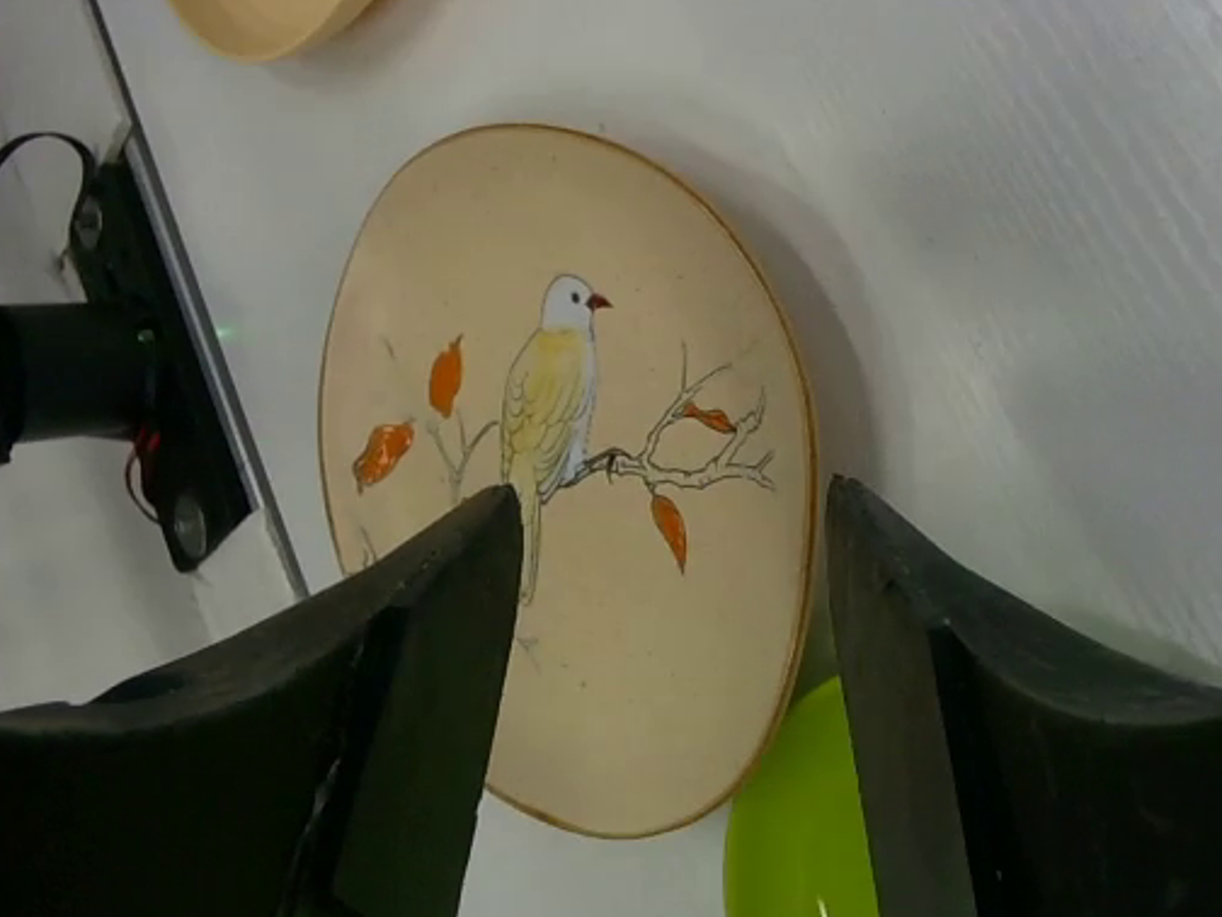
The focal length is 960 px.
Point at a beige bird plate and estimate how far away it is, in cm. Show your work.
Position in the image: (554, 328)
Endpoints: (568, 132), (568, 828)
Size in the image = 828 - 132 = 696 px
Actual size ≈ 19.4 cm
Depth = focal length * actual size / size in the image = 960 * 19.4 / 696 = 26.8 cm
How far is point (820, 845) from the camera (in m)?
0.244
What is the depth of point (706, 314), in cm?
23.9
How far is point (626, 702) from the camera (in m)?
0.273
